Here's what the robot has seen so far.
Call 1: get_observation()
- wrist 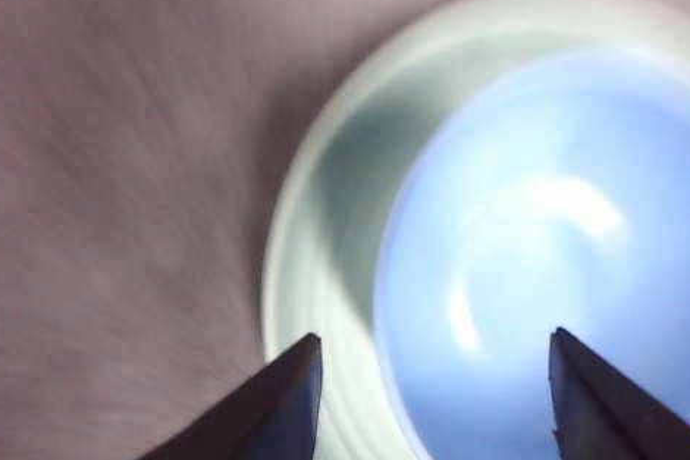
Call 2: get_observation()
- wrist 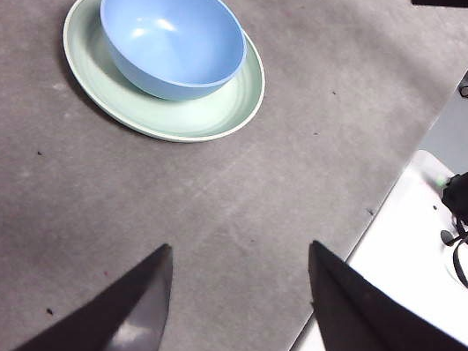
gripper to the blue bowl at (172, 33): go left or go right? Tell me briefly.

Left, judging by the image.

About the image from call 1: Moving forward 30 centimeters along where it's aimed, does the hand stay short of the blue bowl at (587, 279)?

No.

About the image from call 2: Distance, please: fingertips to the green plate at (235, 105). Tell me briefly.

Roughly 32 centimeters.

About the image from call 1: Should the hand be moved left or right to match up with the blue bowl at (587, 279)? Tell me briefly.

The blue bowl at (587, 279)? right.

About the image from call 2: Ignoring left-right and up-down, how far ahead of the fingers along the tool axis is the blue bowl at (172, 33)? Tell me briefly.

Estimated 36 centimeters.

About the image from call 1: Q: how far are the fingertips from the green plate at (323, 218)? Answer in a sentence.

It's 10 centimeters.

